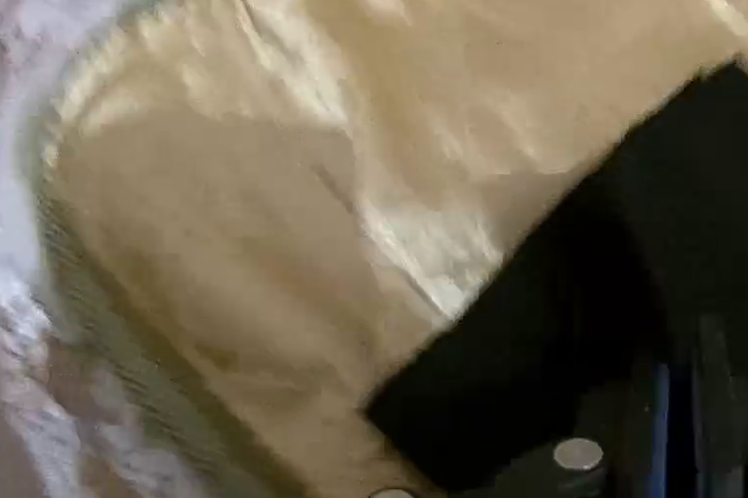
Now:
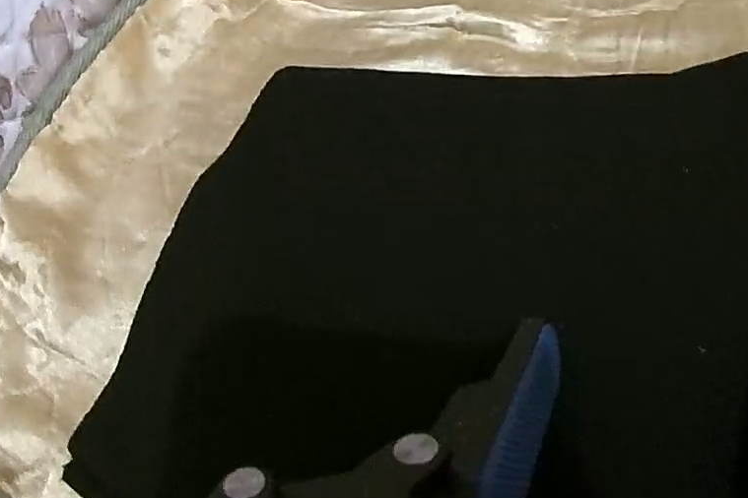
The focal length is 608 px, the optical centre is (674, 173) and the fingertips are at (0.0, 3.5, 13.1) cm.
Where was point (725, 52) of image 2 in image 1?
out of view
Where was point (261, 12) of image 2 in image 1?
out of view
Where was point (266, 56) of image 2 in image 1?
[681, 26]
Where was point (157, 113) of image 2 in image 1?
out of view
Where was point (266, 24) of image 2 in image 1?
out of view
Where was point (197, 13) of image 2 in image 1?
out of view
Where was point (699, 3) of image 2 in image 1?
out of view
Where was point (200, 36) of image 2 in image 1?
out of view
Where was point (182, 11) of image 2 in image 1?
out of view
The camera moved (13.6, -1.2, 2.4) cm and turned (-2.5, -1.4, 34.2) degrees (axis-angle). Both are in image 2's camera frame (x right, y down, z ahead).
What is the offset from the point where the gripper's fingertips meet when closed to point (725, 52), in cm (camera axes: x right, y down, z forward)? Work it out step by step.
Same point in image 1: out of view, so can't triangulate
Estimated depth ≈ 21.3 cm
Right of the camera = (x - centre x) · depth / focal length = (725 - 674) · 21.3 / 608 = 1.8 cm
Down from the camera = (y - centre y) · depth / focal length = (52 - 173) · 21.3 / 608 = -4.2 cm
Offset = (right, down, depth) - fingertips = (1.8, -4.2, 21.3) - (0.0, 3.5, 13.1) = (1.8, -7.7, 8.2) cm
Between the fingers? no
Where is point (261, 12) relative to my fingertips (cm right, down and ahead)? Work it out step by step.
Same point in image 1: out of view, so can't triangulate
Estimated depth ≈ 21.9 cm
Right of the camera ≈ -18.5 cm
Down from the camera ≈ -7.2 cm
Offset = (right, down, depth) - fingertips = (-18.5, -7.2, 21.9) - (0.0, 3.5, 13.1) = (-18.5, -10.7, 8.8) cm
Between the fingers? no
